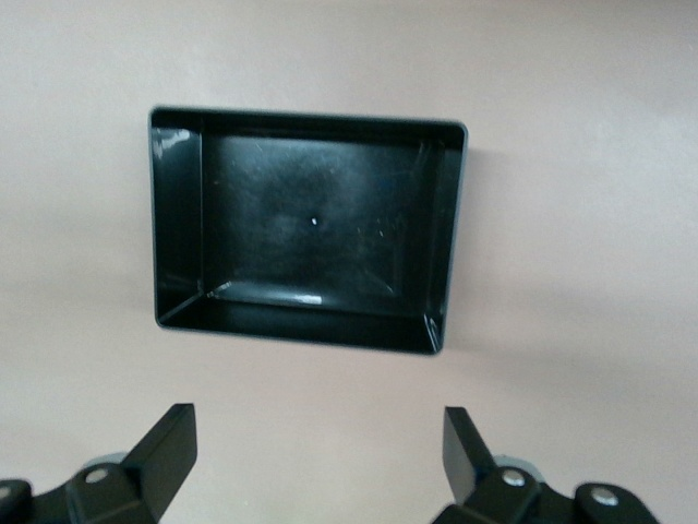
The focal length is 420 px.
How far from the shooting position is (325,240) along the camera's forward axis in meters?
0.539

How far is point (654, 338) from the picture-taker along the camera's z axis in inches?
20.75

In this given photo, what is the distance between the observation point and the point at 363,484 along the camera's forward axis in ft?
1.994

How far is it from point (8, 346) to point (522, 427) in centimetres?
75.1

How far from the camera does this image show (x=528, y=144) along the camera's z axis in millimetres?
497

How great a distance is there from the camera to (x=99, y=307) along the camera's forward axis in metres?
0.594

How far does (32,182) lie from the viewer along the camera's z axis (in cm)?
56.8

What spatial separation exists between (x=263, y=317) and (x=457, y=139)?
30.5 cm

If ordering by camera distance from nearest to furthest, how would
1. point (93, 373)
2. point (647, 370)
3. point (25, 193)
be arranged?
point (647, 370)
point (25, 193)
point (93, 373)

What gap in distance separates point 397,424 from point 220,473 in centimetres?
27.9

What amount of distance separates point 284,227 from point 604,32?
432 mm

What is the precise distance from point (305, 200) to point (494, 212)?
0.234m

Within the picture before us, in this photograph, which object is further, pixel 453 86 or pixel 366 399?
pixel 366 399

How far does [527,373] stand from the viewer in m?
0.552

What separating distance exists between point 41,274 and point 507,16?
2.275ft

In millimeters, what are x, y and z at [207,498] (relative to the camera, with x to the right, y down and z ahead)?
(-220, 358, 639)

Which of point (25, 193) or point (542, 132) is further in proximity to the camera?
point (25, 193)

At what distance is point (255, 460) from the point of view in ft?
2.027

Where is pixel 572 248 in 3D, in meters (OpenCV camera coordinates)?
(0.271, -0.019, 0.516)

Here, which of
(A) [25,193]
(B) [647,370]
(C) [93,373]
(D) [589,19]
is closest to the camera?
(D) [589,19]

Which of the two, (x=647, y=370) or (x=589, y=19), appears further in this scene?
(x=647, y=370)

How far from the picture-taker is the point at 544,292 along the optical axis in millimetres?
529

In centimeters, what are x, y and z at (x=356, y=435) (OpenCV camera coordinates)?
(0.6, 24.2, 59.4)
